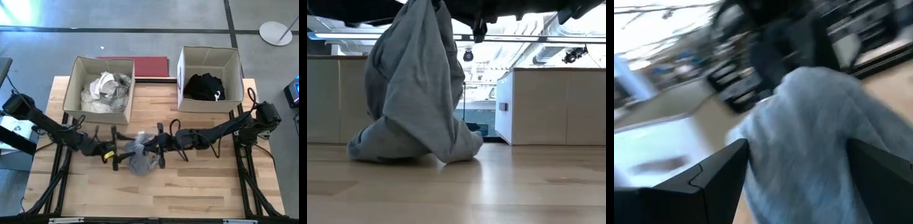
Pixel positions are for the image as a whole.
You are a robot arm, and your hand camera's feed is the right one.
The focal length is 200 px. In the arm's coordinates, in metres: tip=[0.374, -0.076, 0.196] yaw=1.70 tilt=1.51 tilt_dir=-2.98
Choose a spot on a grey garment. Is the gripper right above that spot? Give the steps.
Grey garment: at (818, 130)
Spot straight below the gripper: (800, 148)
Offset right in the image ~ 0.013 m
Offset up in the image ~ -0.001 m
Image right, in the arm's axes = (cos(yaw), sin(yaw)) = (cos(1.70), sin(1.70)) = (-0.129, 0.992)
Image up, in the arm's axes = (-sin(yaw), cos(yaw)) = (-0.992, -0.129)
Move = offset right * image right + offset up * image up = 0.013 * (-0.129, 0.992) + (-0.001) * (-0.992, -0.129) = (-0.001, 0.013) m
Target = tip + move = (0.374, -0.076) + (-0.001, 0.013) = (0.373, -0.063) m
Length of the move = sqrt((-0.001)**2 + 0.013**2) = 0.013 m
Lined up (within 0.02 m)? 0.013 < 0.02, so yes
